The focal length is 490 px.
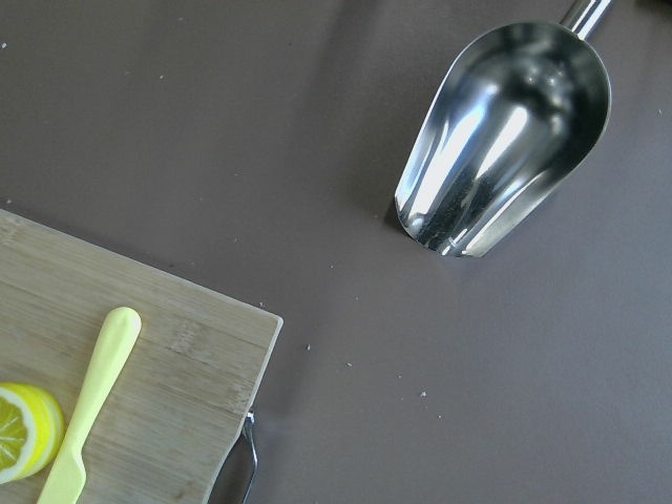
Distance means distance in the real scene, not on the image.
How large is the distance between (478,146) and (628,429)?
20.9cm

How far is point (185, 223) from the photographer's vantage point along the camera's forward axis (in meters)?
0.328

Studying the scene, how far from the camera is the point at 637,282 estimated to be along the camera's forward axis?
0.320 meters

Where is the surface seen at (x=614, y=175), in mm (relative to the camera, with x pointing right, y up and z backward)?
(185, 50, -324)

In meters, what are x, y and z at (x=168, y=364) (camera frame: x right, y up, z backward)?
(-0.107, -0.072, -0.307)

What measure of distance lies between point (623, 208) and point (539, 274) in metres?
0.072

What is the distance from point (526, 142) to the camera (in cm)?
30.1

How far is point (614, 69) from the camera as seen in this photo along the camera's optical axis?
0.328 m

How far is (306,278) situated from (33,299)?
0.575 ft

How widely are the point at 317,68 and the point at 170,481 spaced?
0.934 ft

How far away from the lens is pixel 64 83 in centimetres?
33.5

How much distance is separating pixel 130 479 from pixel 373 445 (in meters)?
0.154

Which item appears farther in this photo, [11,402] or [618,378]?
[618,378]

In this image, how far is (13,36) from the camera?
338 millimetres

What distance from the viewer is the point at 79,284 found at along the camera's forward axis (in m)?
0.311

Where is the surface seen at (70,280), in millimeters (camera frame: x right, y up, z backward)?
(-171, -20, -311)

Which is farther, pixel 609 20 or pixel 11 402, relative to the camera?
pixel 609 20

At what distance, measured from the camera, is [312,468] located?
1.041 ft

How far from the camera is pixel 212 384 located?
12.04 inches

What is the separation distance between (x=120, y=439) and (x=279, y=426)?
0.099 m
